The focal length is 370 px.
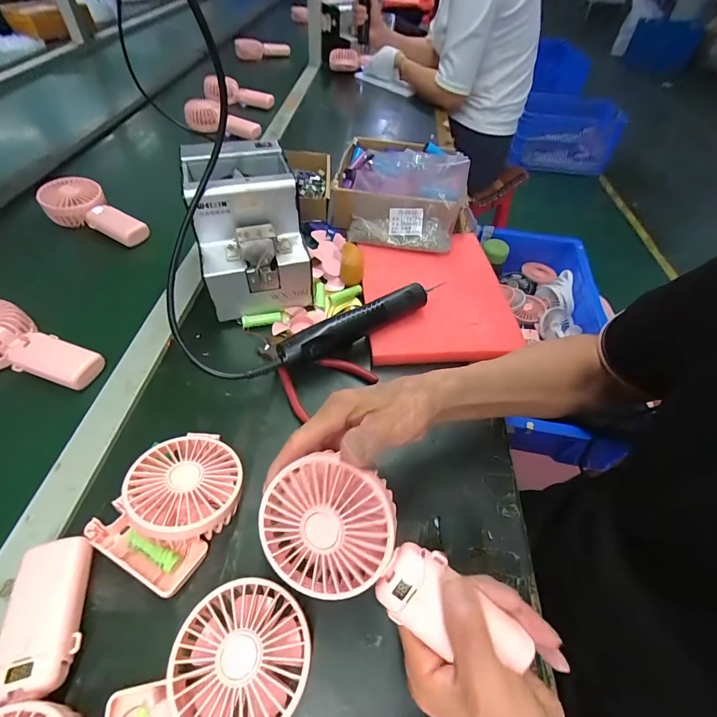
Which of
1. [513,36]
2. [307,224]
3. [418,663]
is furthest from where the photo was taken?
[513,36]

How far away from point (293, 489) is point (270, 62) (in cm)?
140.6

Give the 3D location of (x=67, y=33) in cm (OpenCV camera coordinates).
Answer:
(-91.3, -101.8, 116.8)

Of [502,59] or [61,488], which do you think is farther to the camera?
[502,59]

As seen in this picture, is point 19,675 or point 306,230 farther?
point 306,230

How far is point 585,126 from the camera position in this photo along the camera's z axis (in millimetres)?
1892

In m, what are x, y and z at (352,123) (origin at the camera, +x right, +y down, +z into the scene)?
(-0.016, -0.573, 0.910)

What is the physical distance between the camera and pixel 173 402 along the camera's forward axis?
401 millimetres

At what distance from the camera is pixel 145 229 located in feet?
1.873

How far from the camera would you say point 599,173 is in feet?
6.128

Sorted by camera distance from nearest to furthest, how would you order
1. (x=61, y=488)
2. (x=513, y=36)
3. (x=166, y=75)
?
(x=61, y=488)
(x=513, y=36)
(x=166, y=75)

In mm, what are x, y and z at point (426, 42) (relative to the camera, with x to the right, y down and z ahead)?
(195, -911, 1075)

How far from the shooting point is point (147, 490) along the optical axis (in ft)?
0.959

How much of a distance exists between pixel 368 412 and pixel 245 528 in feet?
0.546

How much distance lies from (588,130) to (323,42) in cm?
150.0

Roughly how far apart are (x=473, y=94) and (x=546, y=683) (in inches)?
43.73

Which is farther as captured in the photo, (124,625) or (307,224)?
(307,224)

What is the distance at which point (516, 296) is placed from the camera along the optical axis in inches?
34.53

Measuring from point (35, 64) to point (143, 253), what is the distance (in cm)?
105.1

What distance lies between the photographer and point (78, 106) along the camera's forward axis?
119.7cm

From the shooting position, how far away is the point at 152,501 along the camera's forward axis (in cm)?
28.6

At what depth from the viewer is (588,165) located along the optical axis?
1.867m

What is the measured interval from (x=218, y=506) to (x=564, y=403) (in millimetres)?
331
